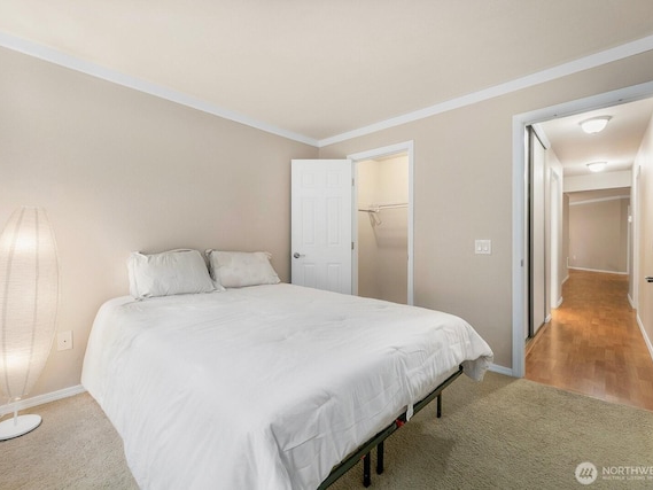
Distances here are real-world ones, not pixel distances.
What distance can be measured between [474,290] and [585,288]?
5.96 metres

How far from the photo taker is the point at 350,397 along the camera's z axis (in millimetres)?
1096

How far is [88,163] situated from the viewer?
7.53 ft

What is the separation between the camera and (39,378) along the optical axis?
6.81ft

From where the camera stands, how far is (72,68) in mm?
2214

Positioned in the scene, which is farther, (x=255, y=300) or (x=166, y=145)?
(x=166, y=145)

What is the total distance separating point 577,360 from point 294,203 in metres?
3.36

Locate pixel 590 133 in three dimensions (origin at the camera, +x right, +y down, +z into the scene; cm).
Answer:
(332, -141, 396)

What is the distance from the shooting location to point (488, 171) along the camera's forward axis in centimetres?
280

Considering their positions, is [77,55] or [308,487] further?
[77,55]

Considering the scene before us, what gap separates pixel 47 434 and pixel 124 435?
3.21 ft

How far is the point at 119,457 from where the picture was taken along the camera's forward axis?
5.23 feet

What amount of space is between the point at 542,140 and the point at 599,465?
11.9ft

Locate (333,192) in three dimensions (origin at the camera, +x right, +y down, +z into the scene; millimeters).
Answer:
(79, -659, 3780)

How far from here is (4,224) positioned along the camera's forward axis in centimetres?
195

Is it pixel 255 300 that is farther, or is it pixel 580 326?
pixel 580 326

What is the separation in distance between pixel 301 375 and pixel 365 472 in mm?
732

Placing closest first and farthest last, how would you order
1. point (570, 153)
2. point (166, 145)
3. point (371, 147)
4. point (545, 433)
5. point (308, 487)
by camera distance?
point (308, 487)
point (545, 433)
point (166, 145)
point (371, 147)
point (570, 153)

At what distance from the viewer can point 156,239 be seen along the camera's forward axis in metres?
2.65

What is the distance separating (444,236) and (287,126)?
222 cm

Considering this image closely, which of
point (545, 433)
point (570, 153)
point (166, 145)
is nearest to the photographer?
point (545, 433)

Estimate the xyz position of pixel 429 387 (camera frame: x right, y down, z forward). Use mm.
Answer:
(518, 719, 1547)

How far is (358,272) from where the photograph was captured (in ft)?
14.6
